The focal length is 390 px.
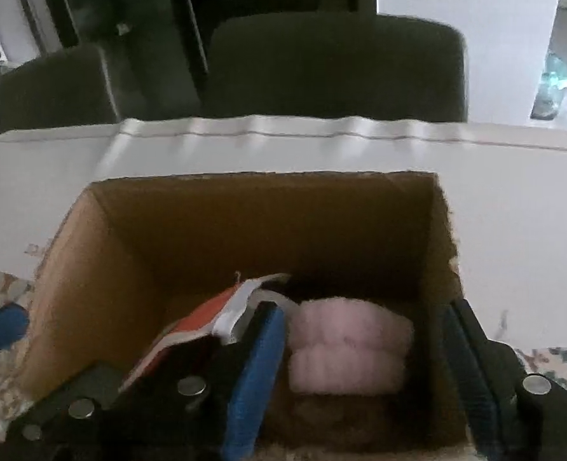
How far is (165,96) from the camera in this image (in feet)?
5.751

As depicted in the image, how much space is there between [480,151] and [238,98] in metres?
0.334

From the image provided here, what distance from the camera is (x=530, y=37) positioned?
3.241ft

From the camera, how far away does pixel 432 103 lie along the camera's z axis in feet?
1.488

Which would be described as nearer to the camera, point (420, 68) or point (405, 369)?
point (405, 369)

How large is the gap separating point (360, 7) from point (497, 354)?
1.269 m

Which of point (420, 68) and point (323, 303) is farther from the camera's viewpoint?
point (420, 68)

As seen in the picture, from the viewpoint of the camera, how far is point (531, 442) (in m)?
0.057

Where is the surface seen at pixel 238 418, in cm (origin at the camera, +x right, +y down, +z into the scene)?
(-1.1, 4.0, 7.7)

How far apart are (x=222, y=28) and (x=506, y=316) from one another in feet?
1.670

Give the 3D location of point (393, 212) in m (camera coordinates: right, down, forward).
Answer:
(0.064, -0.010, 0.223)

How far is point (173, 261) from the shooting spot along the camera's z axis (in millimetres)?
305

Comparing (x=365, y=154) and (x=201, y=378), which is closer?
(x=201, y=378)

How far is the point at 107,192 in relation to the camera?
0.250 m

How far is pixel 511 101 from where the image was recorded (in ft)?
3.954

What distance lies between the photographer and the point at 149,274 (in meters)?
0.327

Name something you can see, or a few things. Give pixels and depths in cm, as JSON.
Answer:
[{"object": "rolled pink fluffy cloth", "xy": [349, 348], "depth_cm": 20.0}, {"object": "open cardboard box", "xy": [63, 271], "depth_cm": 22.5}]

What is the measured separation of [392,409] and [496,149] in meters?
0.334
